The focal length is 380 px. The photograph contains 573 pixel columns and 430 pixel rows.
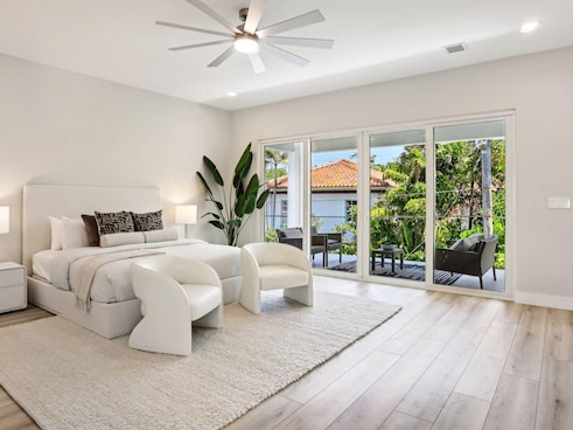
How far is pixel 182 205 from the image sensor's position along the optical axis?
6010 millimetres

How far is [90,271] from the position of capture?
10.5 feet

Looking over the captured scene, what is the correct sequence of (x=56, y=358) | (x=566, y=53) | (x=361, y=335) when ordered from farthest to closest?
(x=566, y=53)
(x=361, y=335)
(x=56, y=358)

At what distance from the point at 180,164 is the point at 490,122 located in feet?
14.4

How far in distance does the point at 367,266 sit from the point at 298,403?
3.50 meters

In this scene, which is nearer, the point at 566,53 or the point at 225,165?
the point at 566,53

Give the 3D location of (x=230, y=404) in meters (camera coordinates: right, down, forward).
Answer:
(-0.32, 1.06, 2.13)

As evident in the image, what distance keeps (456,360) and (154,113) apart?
5.00 m

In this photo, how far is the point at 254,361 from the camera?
8.79 feet

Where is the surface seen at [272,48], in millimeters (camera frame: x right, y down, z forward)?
(-125, -1463, 3287)

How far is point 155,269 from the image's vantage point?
10.8 ft

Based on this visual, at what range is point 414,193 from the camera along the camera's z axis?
5.13 meters

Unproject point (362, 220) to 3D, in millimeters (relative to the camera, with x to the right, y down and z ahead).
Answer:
(1097, 73, 5515)

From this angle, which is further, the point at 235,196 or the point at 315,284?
the point at 235,196

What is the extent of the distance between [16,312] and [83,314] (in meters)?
1.08

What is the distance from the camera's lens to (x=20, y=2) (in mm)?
2991

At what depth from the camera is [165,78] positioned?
196 inches

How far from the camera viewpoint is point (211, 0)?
3016mm

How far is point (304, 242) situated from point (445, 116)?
277 cm

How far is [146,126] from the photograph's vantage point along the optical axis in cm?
551

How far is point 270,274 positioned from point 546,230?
9.95ft

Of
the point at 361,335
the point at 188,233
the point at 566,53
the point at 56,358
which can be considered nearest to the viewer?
the point at 56,358

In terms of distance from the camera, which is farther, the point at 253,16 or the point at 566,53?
the point at 566,53
